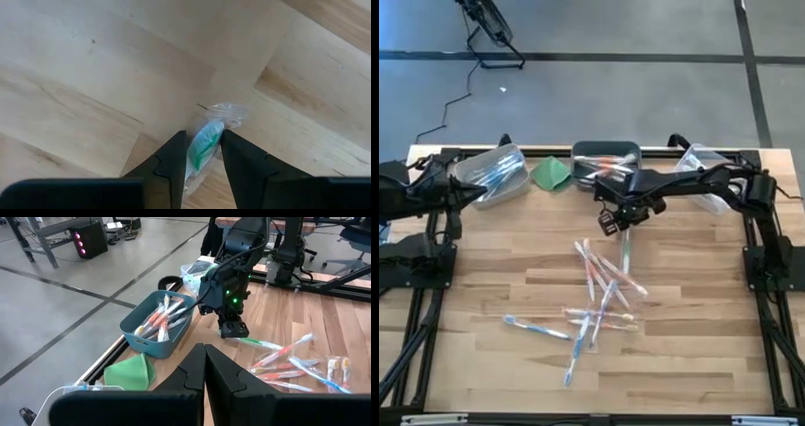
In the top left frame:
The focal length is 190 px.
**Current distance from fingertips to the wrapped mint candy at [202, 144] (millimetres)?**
approx. 13 millimetres

